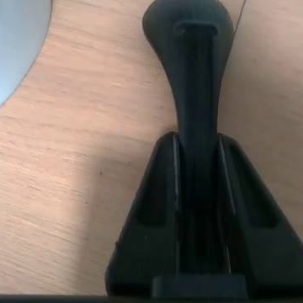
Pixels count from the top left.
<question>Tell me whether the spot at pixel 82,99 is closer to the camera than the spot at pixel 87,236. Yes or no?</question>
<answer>No</answer>
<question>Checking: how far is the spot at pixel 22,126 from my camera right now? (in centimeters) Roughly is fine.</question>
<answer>14 centimeters</answer>
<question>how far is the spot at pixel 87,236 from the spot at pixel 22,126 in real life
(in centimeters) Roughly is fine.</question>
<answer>6 centimeters</answer>
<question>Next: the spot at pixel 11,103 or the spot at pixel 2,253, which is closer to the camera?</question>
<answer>The spot at pixel 2,253</answer>
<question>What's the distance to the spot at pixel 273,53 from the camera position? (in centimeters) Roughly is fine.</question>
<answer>14 centimeters</answer>
